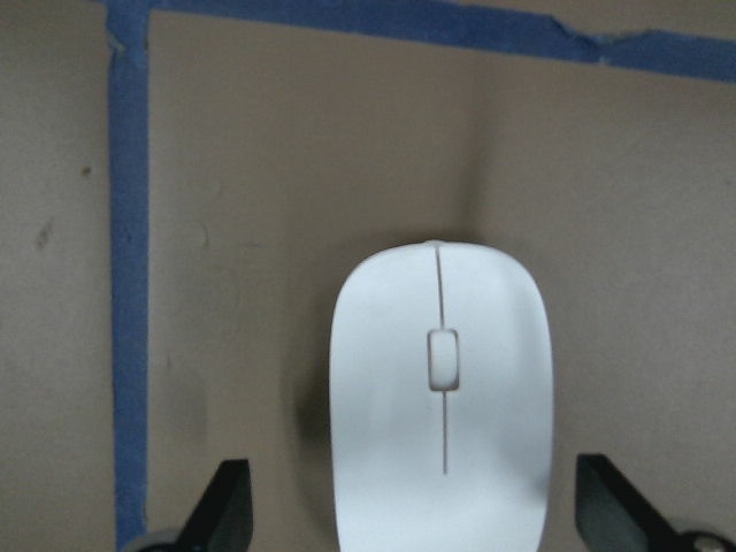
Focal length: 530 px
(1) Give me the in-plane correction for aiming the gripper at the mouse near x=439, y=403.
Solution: Approximately 0.6 centimeters right and 2.8 centimeters up.
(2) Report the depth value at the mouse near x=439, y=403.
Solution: 13.5 centimeters from the camera.
